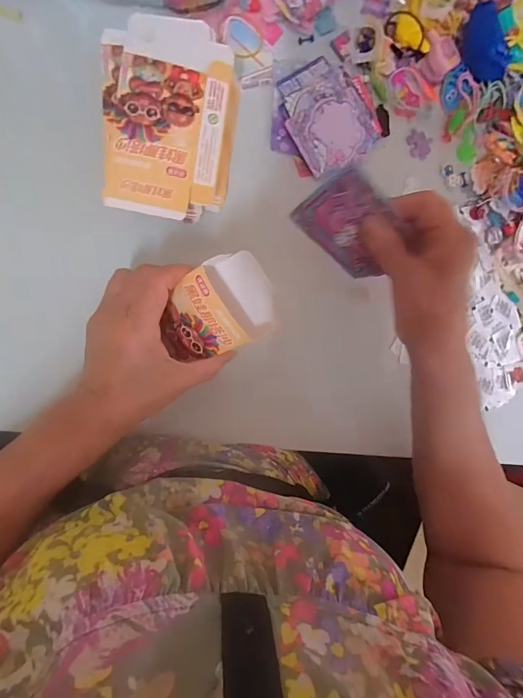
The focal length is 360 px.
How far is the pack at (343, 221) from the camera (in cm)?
27.9
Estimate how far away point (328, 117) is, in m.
0.354
